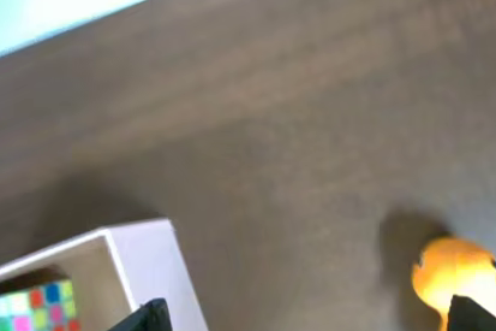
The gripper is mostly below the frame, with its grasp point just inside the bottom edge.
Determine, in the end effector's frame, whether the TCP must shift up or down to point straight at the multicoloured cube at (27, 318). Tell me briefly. Move the gripper down.
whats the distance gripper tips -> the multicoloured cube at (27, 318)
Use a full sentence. From the end effector fingertips to the multicoloured cube at (27, 318) it is 34.9 cm.
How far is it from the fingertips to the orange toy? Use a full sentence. The straight-line distance between the gripper tips and the orange toy is 23.8 cm.
